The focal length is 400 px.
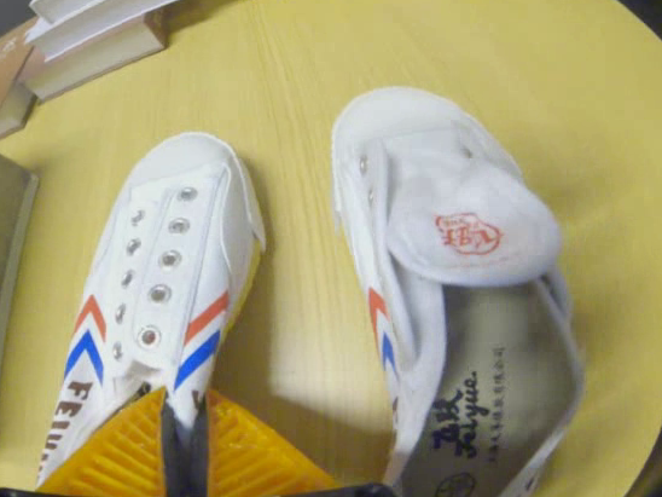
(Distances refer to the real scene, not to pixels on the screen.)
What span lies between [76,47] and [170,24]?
0.333ft

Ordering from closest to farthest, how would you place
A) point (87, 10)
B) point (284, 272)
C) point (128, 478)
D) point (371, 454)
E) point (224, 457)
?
point (128, 478)
point (224, 457)
point (371, 454)
point (284, 272)
point (87, 10)

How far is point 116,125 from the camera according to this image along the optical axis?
28.0 centimetres

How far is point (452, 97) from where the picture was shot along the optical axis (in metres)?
0.239

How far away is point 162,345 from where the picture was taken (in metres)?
0.127

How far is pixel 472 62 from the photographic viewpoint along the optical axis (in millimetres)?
249

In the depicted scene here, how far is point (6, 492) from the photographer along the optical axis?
4.7 cm

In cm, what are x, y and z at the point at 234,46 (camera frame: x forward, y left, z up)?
(29.2, 6.7, 19.8)

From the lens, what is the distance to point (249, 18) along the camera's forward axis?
0.305 meters

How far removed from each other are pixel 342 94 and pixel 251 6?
17.2 cm

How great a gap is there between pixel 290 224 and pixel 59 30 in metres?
0.311

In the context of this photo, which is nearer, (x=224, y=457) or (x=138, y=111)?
(x=224, y=457)

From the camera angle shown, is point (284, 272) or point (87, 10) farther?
point (87, 10)

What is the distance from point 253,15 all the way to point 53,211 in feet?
0.896

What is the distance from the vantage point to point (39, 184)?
0.885 ft

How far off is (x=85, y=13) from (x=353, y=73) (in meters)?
0.250

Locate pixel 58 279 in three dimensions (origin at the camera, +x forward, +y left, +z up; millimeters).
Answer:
(227, 186, -27)

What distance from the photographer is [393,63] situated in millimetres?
259

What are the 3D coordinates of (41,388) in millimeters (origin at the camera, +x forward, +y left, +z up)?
(192, 178, -110)

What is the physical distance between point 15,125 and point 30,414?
1.104 feet

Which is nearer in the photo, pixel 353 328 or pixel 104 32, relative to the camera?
pixel 353 328

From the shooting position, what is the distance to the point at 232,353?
0.192m

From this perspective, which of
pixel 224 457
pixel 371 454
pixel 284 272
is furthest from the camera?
pixel 284 272
